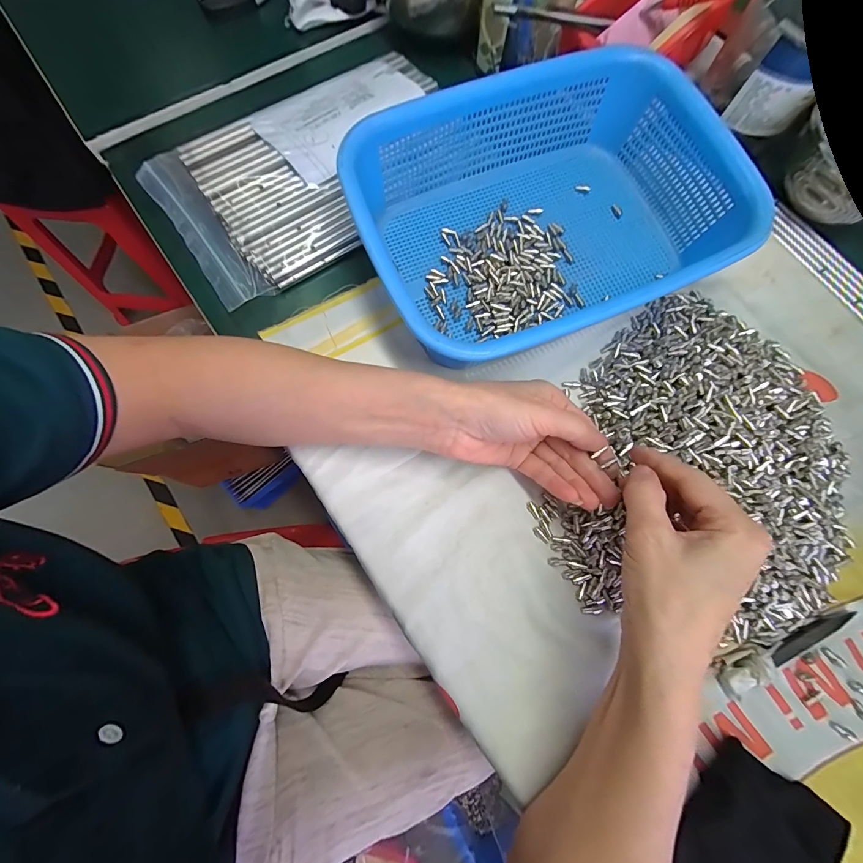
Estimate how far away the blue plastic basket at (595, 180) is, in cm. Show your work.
Edge pixels: (375, 269), (733, 134)
Physical span ≈ 30.1 cm
Span in pixels = √((733 - 375)² + (269 - 134)²) = 383 px
Focal length ≈ 370 px
Depth = focal length × physical span / span in pixels = 370 × 30.1 / 383 = 29.1 cm
